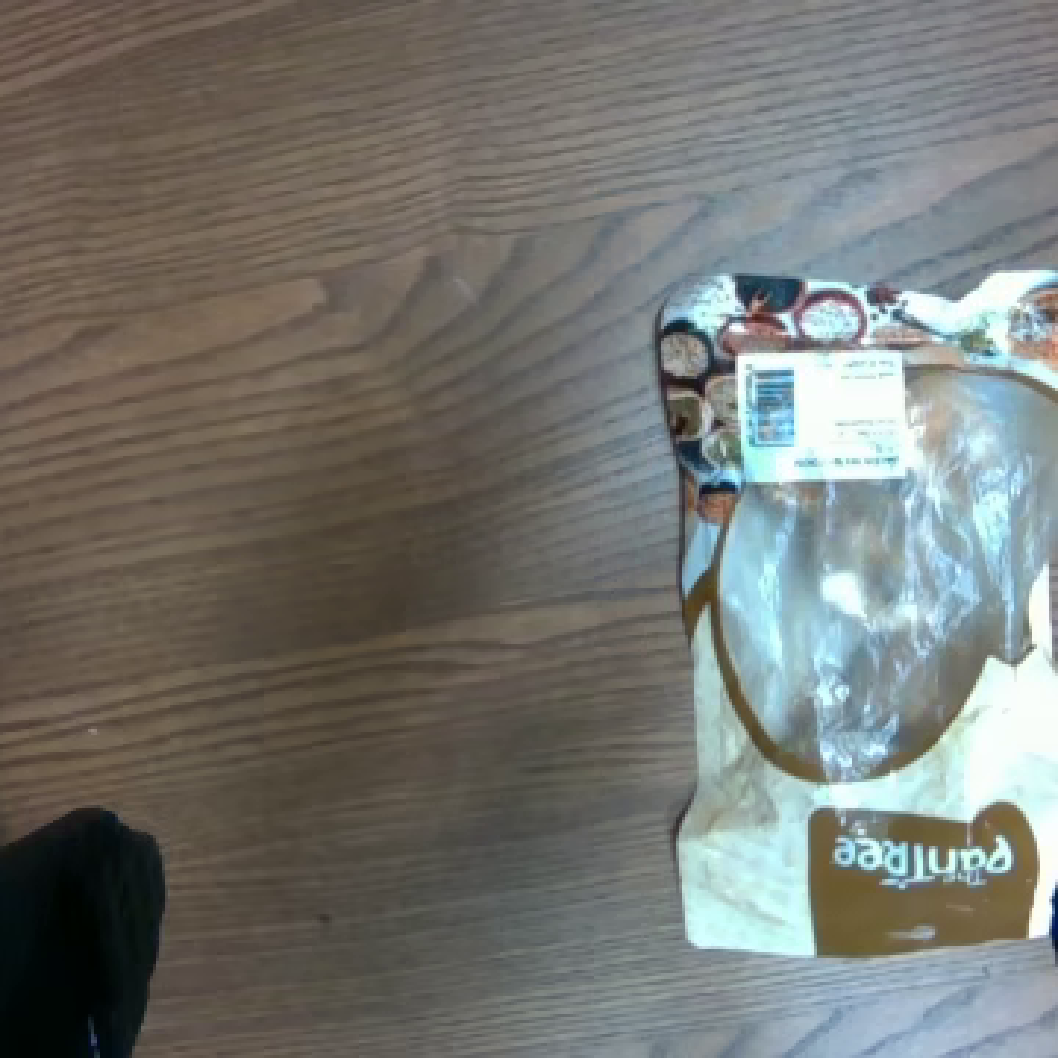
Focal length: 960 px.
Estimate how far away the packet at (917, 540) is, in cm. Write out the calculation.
True size ≈ 20.4 cm
Edge pixels: (913, 291), (925, 946)
Apparent size = √((925 - 913)² + (946 - 291)²) = 655 px
Distance from the camera = focal length × true size / apparent size = 960 × 20.4 / 655 = 29.9 cm
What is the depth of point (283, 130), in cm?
31.4
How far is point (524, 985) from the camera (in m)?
0.336
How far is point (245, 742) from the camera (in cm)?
33.1
